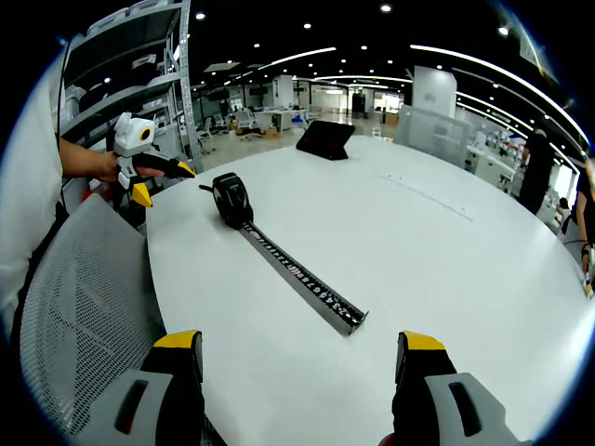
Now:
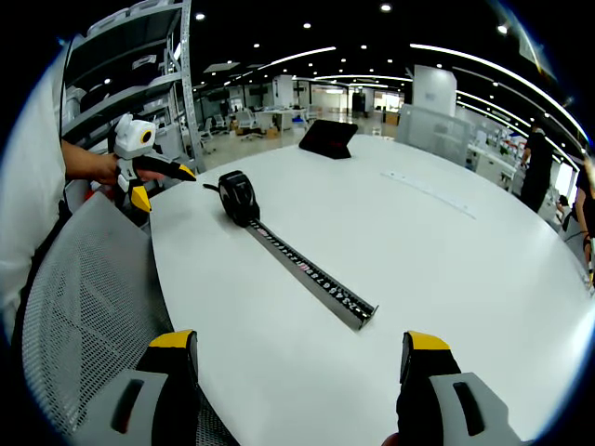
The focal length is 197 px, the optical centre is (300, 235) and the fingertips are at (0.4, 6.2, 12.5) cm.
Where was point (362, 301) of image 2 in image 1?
[352, 306]
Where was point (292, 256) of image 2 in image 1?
[283, 260]
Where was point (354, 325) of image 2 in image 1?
[344, 331]
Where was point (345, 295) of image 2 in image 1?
[335, 300]
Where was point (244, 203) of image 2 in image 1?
[237, 205]
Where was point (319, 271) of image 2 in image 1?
[310, 275]
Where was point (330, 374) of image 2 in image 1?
[319, 378]
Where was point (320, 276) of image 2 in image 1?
[310, 280]
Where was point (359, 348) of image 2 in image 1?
[349, 353]
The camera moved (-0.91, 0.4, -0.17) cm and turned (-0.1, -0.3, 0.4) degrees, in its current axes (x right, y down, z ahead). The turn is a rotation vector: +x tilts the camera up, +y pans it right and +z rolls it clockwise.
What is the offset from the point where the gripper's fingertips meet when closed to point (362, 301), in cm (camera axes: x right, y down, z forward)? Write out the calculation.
Match in image 1: (352, 306)
Lens distortion: small
With the camera's turn undone = (352, 306) rotated by (0.1, 0.3, -0.4) degrees = (354, 305)
Parallax in x = 354 - 362 = -8 px, too small to triangulate
Estimated depth ≈ 19.2 cm
Right of the camera ≈ 6.5 cm
Down from the camera ≈ 6.9 cm
Offset = (right, down, depth) - fingertips = (6.5, 6.9, 19.2) - (0.4, 6.2, 12.5) = (6.1, 0.7, 6.7) cm
Between the fingers? no
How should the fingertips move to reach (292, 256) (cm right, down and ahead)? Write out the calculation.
Match in image 1: (283, 260)
Lens distortion: small
With the camera's turn undone = (283, 260) rotated by (0.1, 0.3, -0.4) degrees = (284, 260)
Parallax in x = 284 - 292 = -8 px, too small to triangulate
Estimated depth ≈ 25.2 cm
Right of the camera = (x - centre x) × depth / focal length = (292 - 300) × 25.2 / 197 = -1.0 cm
Down from the camera = (y - centre y) × depth / focal length = (256 - 235) × 25.2 / 197 = 2.7 cm
Offset = (right, down, depth) - fingertips = (-1.0, 2.7, 25.2) - (0.4, 6.2, 12.5) = (-1.4, -3.5, 12.7) cm
Between the fingers? no
